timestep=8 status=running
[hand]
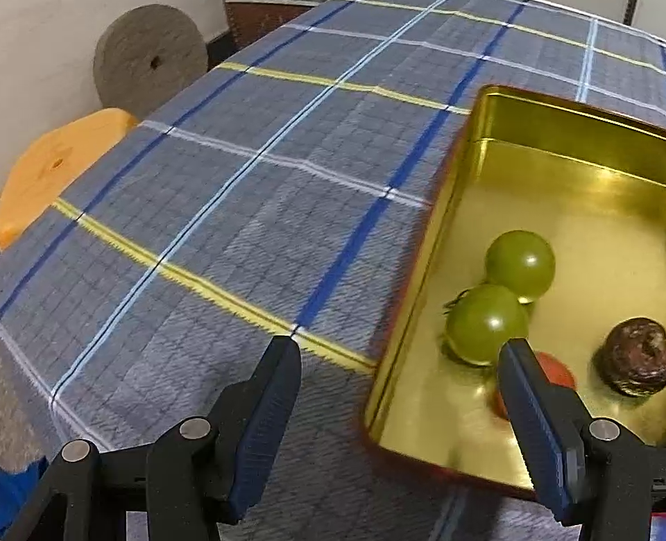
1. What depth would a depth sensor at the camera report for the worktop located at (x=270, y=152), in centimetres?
30.3 cm
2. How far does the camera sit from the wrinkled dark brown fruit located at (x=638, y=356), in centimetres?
15.5 cm
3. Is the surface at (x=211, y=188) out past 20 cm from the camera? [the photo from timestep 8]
yes
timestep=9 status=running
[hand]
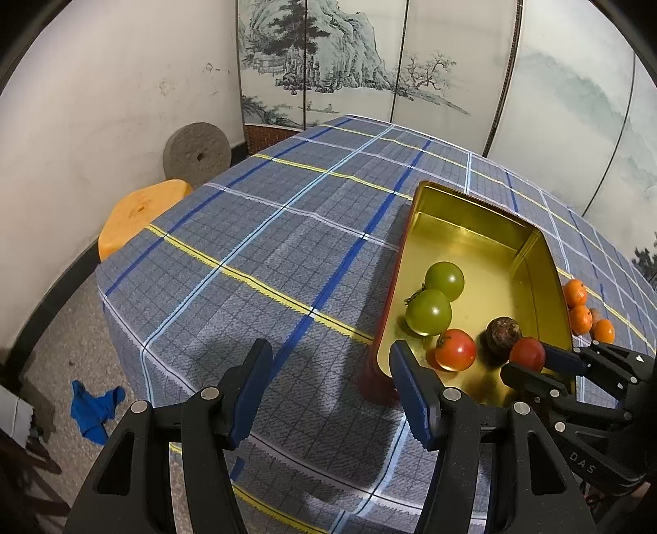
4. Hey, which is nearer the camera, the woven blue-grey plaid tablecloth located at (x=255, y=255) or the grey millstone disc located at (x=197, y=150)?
the woven blue-grey plaid tablecloth
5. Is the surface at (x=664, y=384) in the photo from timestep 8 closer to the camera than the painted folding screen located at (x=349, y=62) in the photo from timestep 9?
yes
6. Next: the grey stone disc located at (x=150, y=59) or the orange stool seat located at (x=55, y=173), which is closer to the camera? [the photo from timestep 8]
the orange stool seat
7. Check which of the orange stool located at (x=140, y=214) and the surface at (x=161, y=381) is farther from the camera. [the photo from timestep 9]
the orange stool located at (x=140, y=214)
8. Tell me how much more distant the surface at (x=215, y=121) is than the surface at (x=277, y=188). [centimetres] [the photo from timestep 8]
6.3 cm
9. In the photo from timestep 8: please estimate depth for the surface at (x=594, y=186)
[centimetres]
24.5 cm
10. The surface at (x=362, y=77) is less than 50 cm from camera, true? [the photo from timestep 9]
no
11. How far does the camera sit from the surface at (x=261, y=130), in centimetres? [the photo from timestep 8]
32.1 cm
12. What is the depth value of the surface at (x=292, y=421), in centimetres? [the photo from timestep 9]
14.7 cm
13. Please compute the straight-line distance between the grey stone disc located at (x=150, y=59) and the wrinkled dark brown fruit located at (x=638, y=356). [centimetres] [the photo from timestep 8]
159.4 cm
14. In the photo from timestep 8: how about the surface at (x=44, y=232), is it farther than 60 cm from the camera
no
